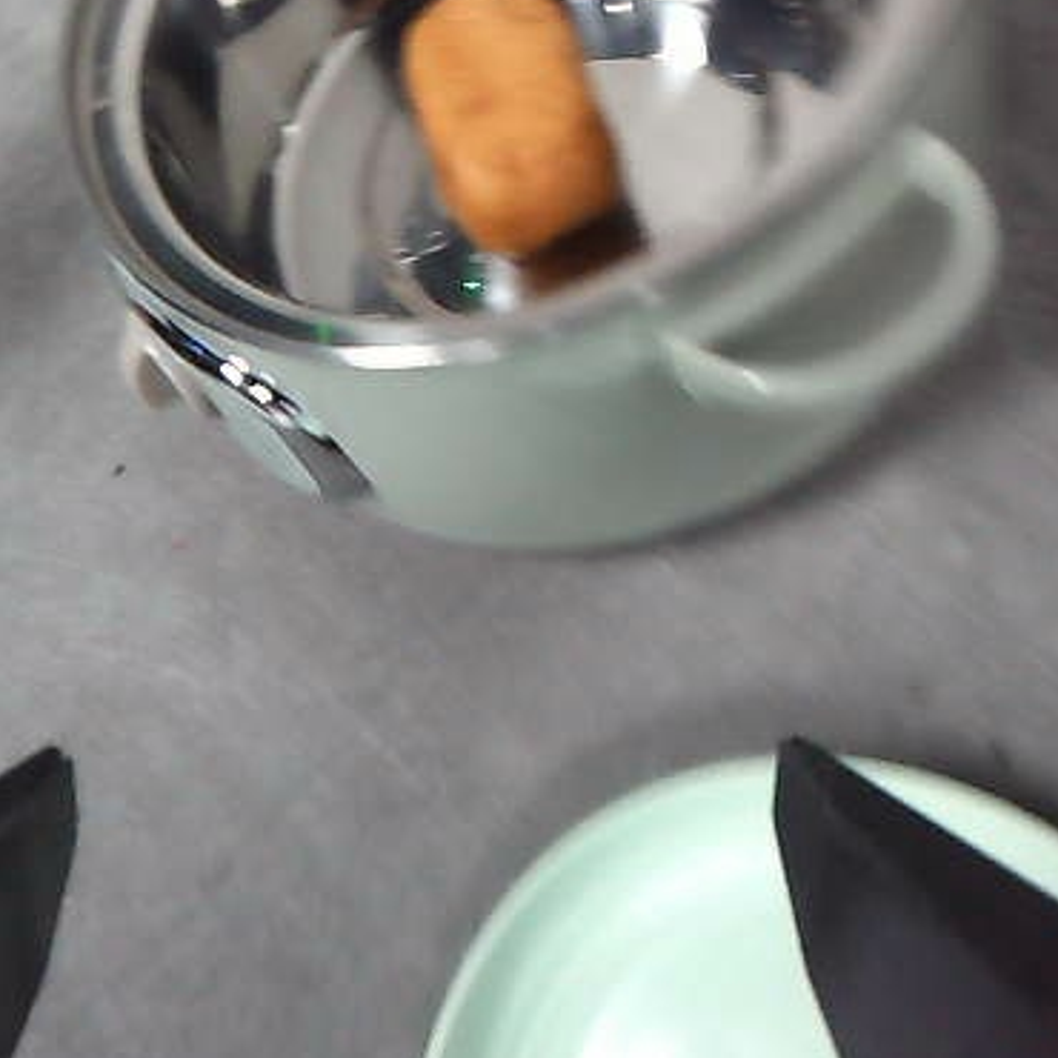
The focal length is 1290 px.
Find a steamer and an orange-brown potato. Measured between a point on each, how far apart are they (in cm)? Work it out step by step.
Steamer: pixel (570, 367), depth ~ 27.6 cm
Orange-brown potato: pixel (510, 110), depth ~ 34.5 cm
Difference across the image ~ 7.5 cm
Depth difference = 34.5 - 27.6 = 6.9 cm
Total distance = sqrt(difference across the image**2 + depth difference**2) = sqrt(7.5**2 + 6.9**2) = 10.2 cm
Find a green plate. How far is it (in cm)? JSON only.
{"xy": [673, 996], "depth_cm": 32.9}
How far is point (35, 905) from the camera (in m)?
0.111
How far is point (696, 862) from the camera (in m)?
0.334
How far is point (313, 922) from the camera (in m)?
0.376
